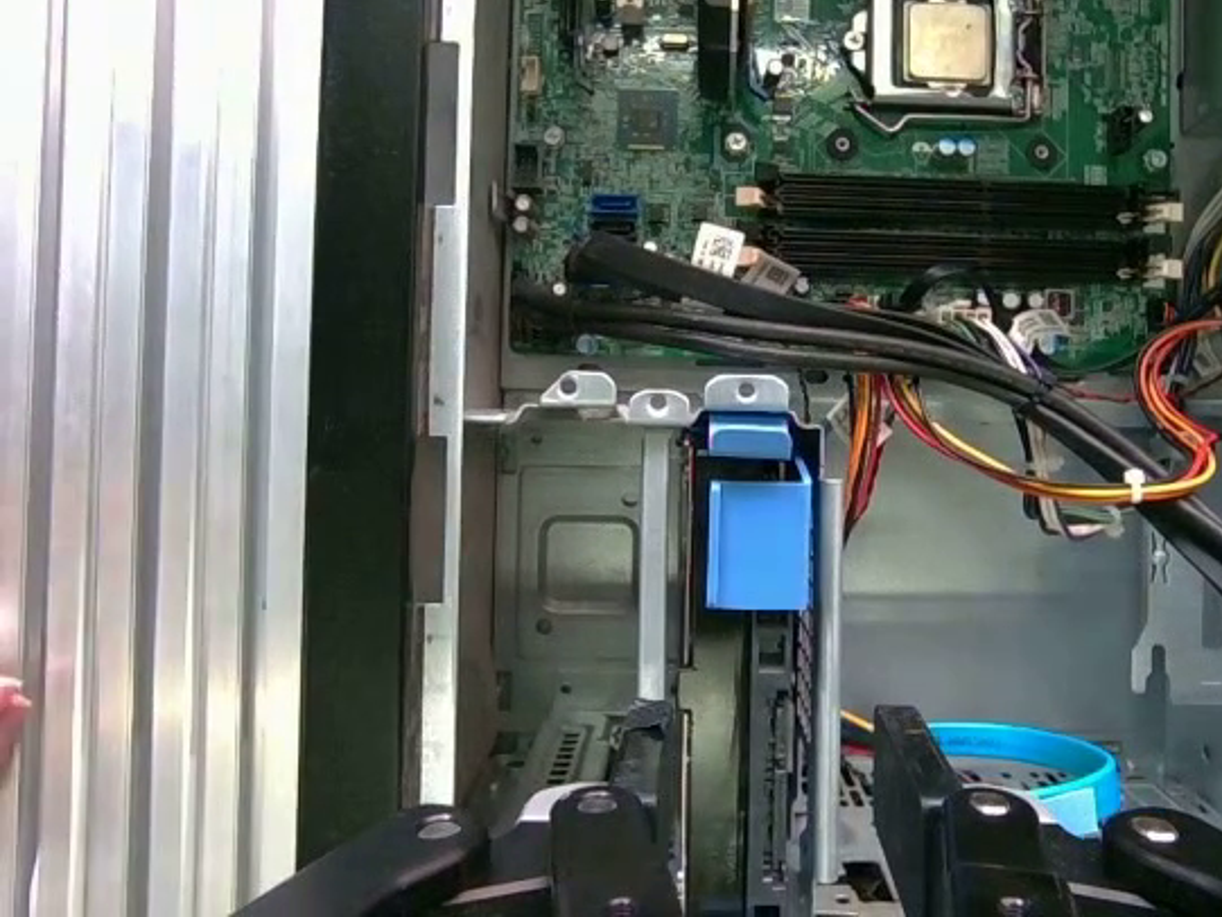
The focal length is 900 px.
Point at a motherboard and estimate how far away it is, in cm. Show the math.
Location: (830, 64)
Edge pixels: (515, 91), (1170, 100)
Size in pixels = √((1170 - 515)² + (100 - 91)²) = 655 px
Actual size ≈ 24.4 cm
Distance from the camera = focal length · actual size / size in pixels = 900 · 24.4 / 655 = 33.5 cm
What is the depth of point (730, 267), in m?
0.256
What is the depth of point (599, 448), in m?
0.334
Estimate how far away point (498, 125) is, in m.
0.315
